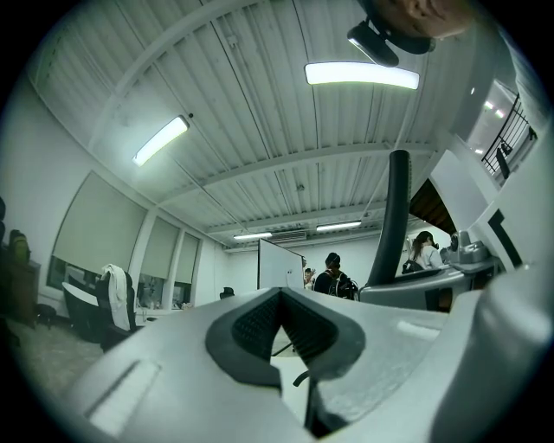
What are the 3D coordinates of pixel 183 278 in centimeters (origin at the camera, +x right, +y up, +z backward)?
(-251.2, -150.9, -286.2)

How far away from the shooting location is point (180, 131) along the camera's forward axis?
39.64 inches

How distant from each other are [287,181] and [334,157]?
88.9 cm

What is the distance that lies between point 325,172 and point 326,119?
87.9cm

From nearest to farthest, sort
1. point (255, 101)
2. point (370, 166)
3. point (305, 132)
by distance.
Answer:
1. point (255, 101)
2. point (305, 132)
3. point (370, 166)

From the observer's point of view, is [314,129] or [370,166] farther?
[370,166]

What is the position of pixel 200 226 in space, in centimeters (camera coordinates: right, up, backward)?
(-221.1, -13.9, -341.4)

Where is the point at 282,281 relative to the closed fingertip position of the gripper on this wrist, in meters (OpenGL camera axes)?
(0.049, -0.689, -1.411)

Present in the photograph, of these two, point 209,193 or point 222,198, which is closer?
point 209,193

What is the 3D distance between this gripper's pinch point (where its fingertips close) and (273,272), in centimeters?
141.9

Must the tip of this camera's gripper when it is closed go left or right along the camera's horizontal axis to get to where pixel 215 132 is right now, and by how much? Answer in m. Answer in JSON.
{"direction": "left", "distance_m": 0.786}

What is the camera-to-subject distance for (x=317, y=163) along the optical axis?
1.88 m

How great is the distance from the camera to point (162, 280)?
2365mm

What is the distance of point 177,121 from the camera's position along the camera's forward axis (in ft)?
2.97

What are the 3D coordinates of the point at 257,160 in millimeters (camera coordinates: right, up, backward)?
(-300, 898, -1809)

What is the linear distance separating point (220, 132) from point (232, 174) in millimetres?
630

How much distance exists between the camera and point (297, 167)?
6.384 ft

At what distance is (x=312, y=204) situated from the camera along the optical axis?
9.356 ft

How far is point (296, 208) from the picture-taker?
9.667ft

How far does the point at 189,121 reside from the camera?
1166mm

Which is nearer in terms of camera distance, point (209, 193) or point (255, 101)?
point (255, 101)

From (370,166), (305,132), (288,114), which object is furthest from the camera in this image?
(370,166)

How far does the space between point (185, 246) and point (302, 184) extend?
339.3cm

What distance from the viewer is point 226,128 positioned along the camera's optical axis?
52.69 inches

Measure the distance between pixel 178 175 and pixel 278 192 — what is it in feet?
6.06

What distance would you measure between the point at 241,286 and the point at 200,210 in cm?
266.4

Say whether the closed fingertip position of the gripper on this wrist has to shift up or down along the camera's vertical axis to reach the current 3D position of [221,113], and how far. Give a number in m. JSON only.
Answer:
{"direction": "up", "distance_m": 1.280}
